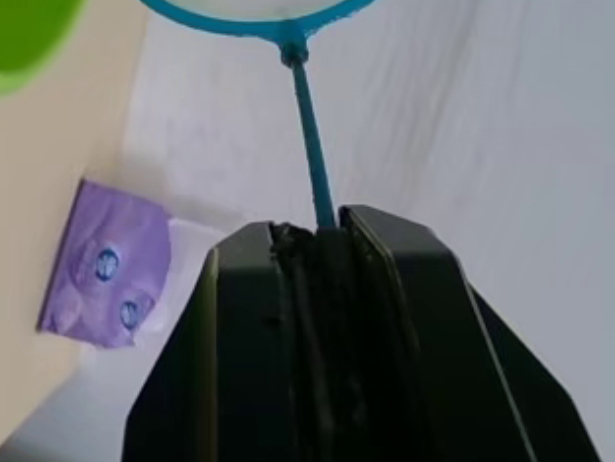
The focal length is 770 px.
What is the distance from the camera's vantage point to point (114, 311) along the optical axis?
64.9 cm

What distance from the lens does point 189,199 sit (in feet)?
2.330

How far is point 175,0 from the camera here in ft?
0.591

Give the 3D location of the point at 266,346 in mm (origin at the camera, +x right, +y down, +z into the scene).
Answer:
(-4, 10, 66)

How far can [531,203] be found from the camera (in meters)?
0.689

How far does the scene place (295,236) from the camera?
0.277 ft

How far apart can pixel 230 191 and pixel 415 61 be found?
0.198 m

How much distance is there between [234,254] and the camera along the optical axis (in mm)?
79

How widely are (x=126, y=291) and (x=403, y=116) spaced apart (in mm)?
284

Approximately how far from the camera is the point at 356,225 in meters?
0.084

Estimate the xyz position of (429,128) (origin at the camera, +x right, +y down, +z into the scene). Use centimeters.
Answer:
(10.4, -8.8, 68.4)

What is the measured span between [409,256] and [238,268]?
1.6 centimetres

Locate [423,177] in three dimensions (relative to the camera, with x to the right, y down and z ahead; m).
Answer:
(0.100, -0.046, 0.694)

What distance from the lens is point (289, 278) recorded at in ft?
0.256

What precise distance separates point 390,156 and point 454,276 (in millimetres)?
625

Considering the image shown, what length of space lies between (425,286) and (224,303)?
18 mm

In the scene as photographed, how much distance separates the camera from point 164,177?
0.706 metres
